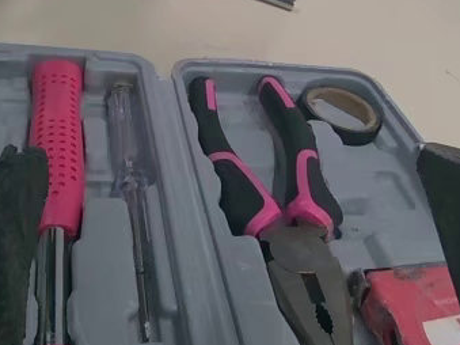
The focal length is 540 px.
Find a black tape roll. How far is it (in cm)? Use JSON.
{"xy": [341, 98], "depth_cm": 30.2}
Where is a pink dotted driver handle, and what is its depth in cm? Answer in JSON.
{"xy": [57, 78], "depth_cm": 25.0}
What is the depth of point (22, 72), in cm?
26.2
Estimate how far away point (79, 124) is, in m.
0.232
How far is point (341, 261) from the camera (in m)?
0.208
